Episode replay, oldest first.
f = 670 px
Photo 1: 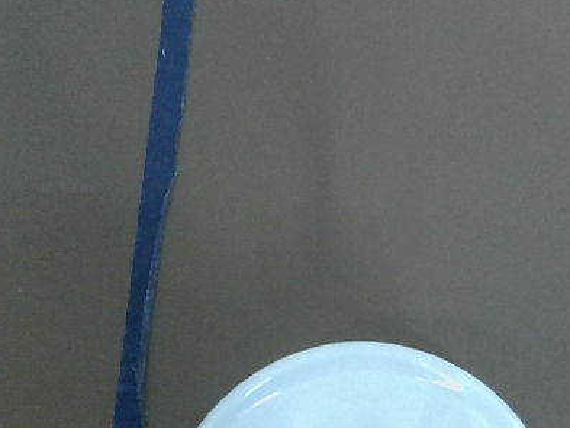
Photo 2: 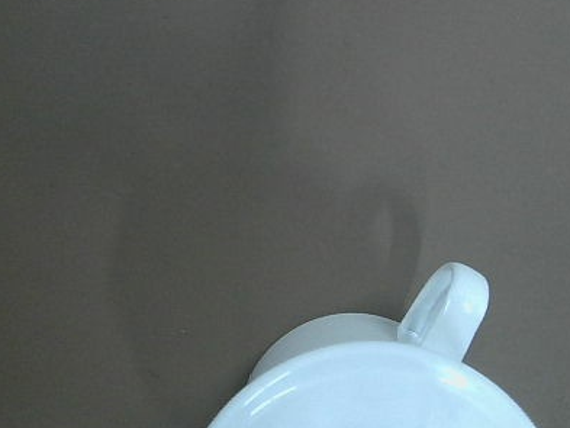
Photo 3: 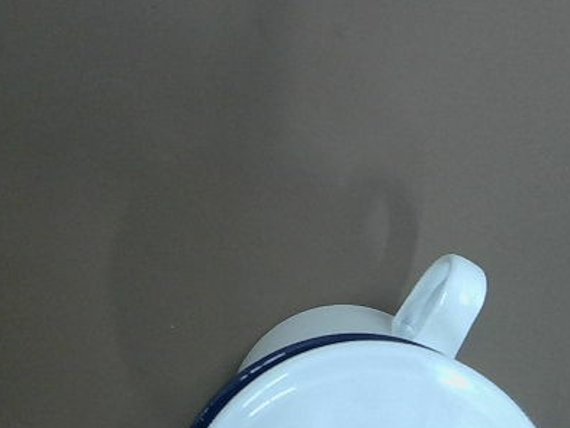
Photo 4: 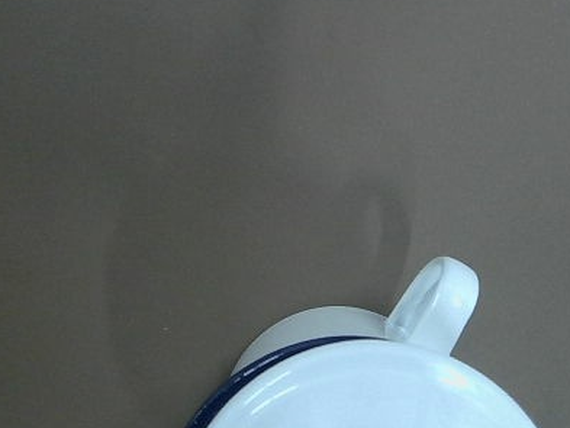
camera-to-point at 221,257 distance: 29.7 centimetres.
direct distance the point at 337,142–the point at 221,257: 7.1 centimetres.
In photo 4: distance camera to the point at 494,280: 29.3 centimetres.
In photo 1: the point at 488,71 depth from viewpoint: 20.1 centimetres.
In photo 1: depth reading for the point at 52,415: 20.1 centimetres.
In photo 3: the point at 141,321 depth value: 29.8 centimetres.
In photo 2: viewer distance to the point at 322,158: 29.7 centimetres.
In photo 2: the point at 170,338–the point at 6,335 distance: 7.1 centimetres.
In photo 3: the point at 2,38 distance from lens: 29.7 centimetres.
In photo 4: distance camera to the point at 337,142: 29.4 centimetres.
